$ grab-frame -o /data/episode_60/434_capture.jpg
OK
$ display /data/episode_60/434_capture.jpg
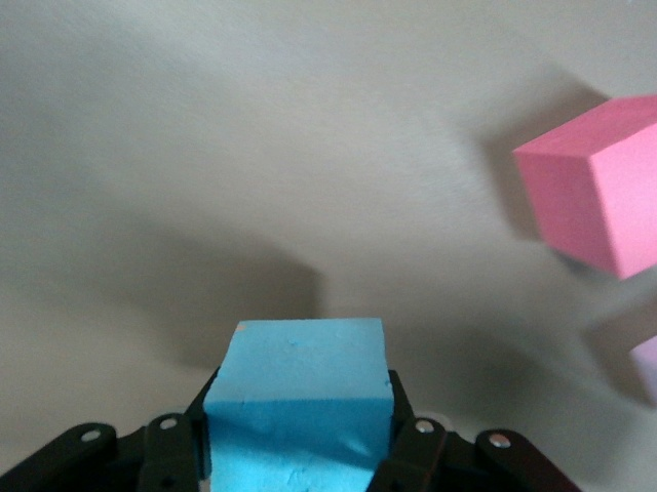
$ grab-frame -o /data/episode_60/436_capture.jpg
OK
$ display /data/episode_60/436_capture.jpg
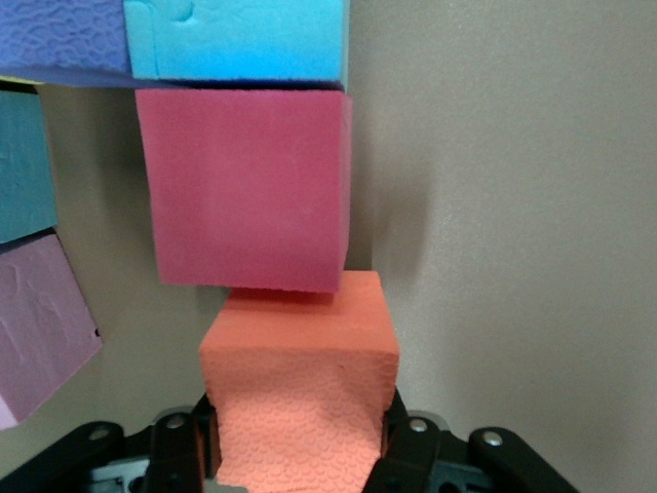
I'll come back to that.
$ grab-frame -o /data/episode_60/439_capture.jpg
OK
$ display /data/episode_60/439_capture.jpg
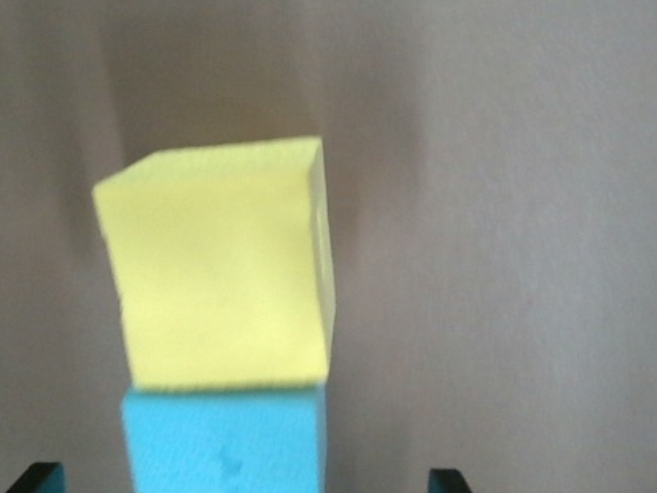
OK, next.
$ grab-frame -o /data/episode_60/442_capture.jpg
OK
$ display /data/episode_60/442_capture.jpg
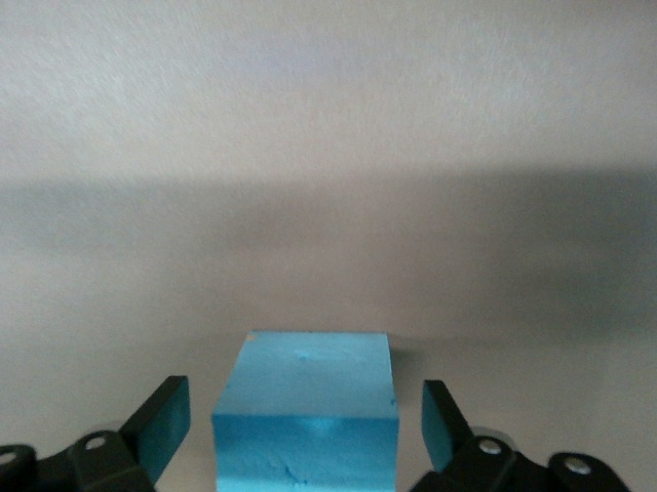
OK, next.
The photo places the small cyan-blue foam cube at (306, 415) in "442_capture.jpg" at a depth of 0.125 metres.
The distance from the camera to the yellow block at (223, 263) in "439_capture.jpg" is 0.162 metres.
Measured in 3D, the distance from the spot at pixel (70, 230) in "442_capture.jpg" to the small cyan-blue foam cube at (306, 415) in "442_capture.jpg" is 0.127 metres.
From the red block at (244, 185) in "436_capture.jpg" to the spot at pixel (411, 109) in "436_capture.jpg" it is 0.084 metres.
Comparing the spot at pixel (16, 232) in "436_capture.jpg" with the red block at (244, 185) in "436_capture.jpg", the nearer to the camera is the red block at (244, 185) in "436_capture.jpg".
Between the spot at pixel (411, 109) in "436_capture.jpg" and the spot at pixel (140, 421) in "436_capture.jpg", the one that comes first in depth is the spot at pixel (411, 109) in "436_capture.jpg".
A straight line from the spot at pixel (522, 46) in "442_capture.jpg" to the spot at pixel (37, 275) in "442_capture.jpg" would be 0.219 metres long.
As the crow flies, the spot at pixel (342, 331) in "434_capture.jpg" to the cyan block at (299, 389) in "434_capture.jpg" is 0.040 metres.
